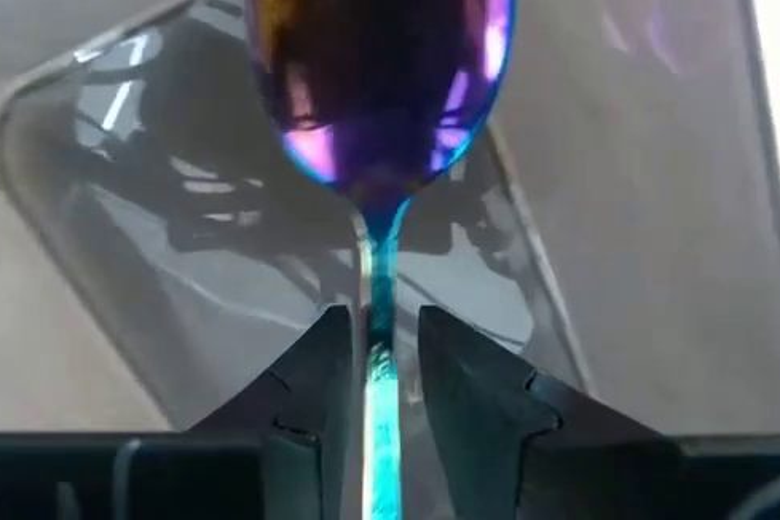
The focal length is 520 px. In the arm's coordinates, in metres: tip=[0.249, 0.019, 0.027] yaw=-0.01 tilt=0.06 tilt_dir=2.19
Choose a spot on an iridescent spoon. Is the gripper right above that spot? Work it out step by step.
Iridescent spoon: at (380, 19)
Going straight down, the gripper lands at: (393, 324)
Offset right in the picture ≈ -0.004 m
Offset up in the picture ≈ 0.060 m
Picture right, in the arm's axes = (cos(yaw), sin(yaw)) = (cos(-0.01), sin(-0.01)) = (1.000, -0.010)
Picture up, in the arm's axes = (-sin(yaw), cos(yaw)) = (0.010, 1.000)
Move = offset right · picture right + offset up · picture up = -0.004 · (1.000, -0.010) + 0.060 · (0.010, 1.000) = (-0.003, 0.060) m
New position = tip + move = (0.249, 0.019) + (-0.003, 0.060) = (0.246, 0.079) m
Length of the move = √((-0.003)² + 0.060²) = 0.060 m
Lined up (within 0.02 m)? 0.060 ≥ 0.02, so no
